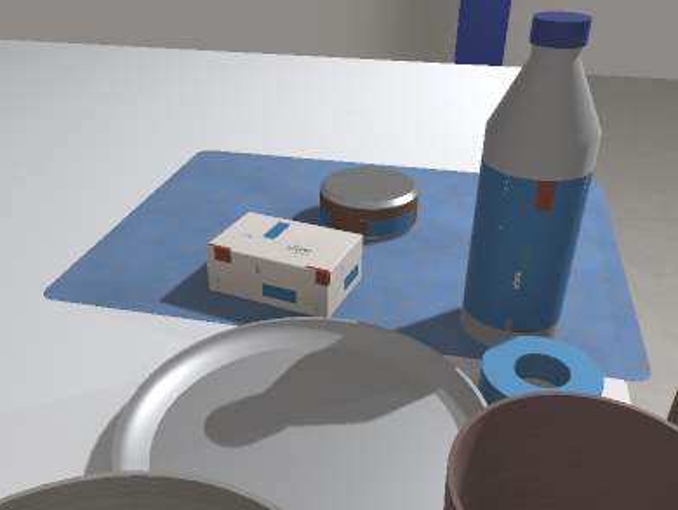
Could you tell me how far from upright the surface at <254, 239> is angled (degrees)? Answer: 90
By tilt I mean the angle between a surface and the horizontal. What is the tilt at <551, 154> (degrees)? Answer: 88
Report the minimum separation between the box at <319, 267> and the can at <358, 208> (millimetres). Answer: 54
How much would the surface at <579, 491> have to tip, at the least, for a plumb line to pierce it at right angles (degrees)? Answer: 85
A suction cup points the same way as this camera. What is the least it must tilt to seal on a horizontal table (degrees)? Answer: 61
